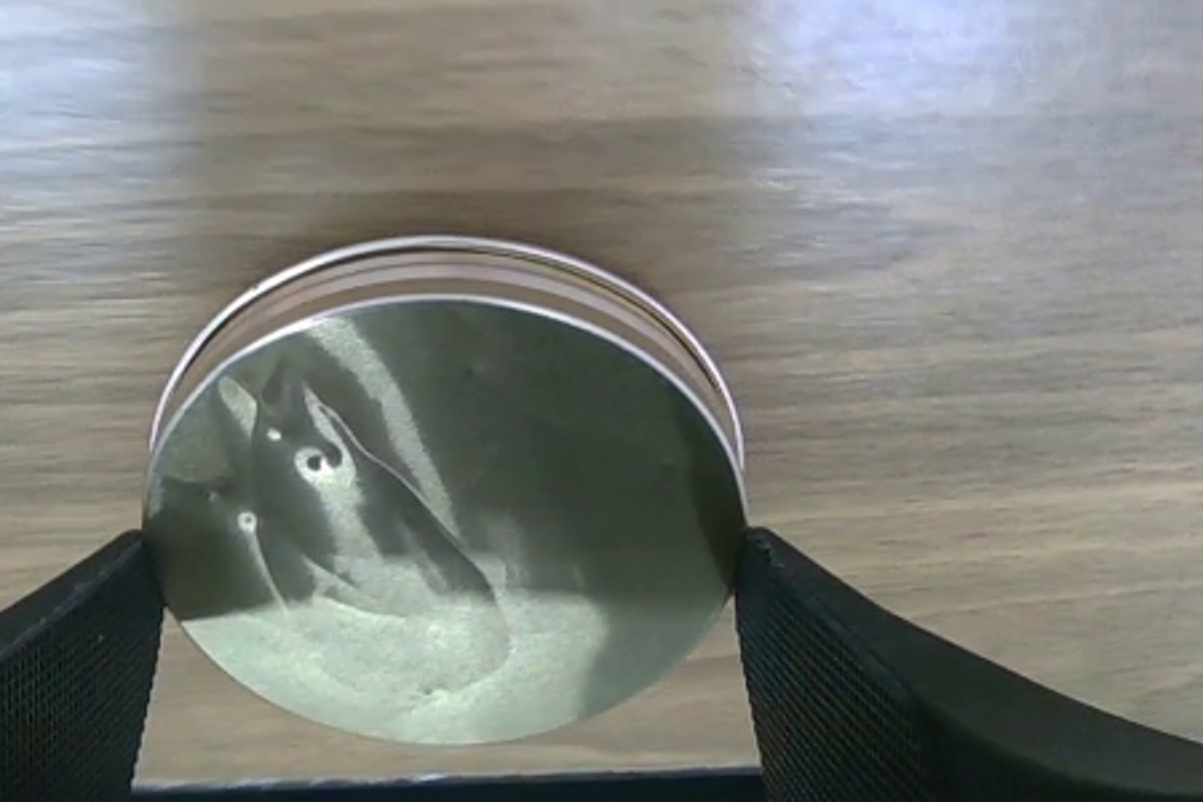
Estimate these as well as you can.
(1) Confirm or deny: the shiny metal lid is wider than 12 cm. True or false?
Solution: false
